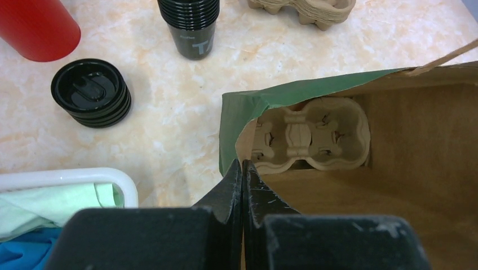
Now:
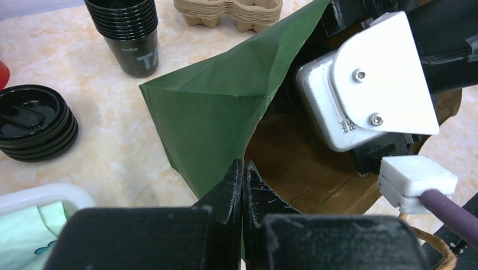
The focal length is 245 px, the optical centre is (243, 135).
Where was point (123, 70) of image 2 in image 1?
[177, 50]
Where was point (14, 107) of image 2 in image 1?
[82, 77]
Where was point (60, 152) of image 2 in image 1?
[114, 123]
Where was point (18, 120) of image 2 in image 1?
[84, 90]
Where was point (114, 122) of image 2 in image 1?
[162, 101]
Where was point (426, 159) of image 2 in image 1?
moved
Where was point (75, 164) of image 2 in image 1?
[125, 135]
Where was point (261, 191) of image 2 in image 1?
on the gripper
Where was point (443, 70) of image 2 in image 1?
moved
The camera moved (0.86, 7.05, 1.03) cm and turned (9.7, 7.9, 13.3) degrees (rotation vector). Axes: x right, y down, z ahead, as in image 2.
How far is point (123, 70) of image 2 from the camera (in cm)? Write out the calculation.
Match in image 1: (177, 50)
Lens distortion: small
Without the rotation = (177, 50) rotated by (-9.7, -7.9, -13.3) degrees = (129, 112)
Shift in y = 112 - 70 = 42 px
Pixels from centre = 112 - 135 = -23 px
Depth = (focal length * move down - pixels from centre * move ahead) / shift = (245 * 7.05 - (-23) * 1.03) / 42 = (1727.25 - (-23.69)) / 42 = 1750.94 / 42 = 41.7 cm
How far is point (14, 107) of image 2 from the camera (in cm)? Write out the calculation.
Match in image 1: (82, 77)
Lens distortion: small
Without the rotation = (82, 77) rotated by (-9.7, -7.9, -13.3) degrees = (26, 161)
Shift in y = 161 - 107 = 54 px
Pixels from centre = 161 - 135 = 26 px
Depth = (focal length * move down - pixels from centre * move ahead) / shift = (245 * 7.05 - 26 * 1.03) / 54 = (1727.25 - 26.78) / 54 = 1700.47 / 54 = 31.5 cm
